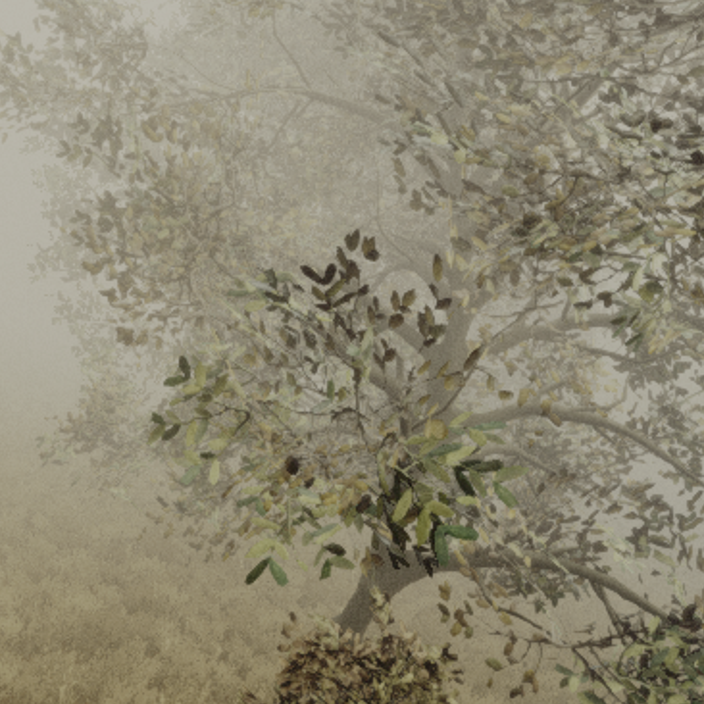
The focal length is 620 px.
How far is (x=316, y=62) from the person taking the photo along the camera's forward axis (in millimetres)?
12678

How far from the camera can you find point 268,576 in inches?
525

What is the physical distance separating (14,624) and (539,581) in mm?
6780

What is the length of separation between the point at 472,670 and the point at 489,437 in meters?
9.58

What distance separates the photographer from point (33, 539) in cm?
1092

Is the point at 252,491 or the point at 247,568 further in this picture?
the point at 247,568

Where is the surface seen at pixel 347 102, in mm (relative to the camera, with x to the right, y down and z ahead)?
(-93, -3968, 9328)

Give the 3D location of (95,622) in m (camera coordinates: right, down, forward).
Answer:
(-3.71, 3.78, 9.04)

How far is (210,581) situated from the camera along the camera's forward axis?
40.2 ft

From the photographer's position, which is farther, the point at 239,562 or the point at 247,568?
the point at 247,568

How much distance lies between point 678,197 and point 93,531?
38.4ft

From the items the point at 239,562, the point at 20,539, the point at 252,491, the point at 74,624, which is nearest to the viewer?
the point at 252,491

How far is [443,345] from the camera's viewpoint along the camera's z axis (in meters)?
9.09

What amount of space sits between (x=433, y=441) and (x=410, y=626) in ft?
35.6

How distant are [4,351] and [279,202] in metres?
33.1

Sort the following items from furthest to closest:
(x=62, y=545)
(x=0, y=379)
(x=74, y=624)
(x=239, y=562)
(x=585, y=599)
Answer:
(x=0, y=379) > (x=585, y=599) > (x=239, y=562) > (x=62, y=545) > (x=74, y=624)

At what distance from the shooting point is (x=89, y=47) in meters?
9.74

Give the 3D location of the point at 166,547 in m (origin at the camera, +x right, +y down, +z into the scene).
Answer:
(-3.80, 3.84, 12.70)

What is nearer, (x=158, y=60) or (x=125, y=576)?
(x=125, y=576)

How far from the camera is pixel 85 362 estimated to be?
12725 millimetres

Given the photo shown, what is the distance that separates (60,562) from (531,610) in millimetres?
11980

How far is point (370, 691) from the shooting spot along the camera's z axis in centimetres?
646
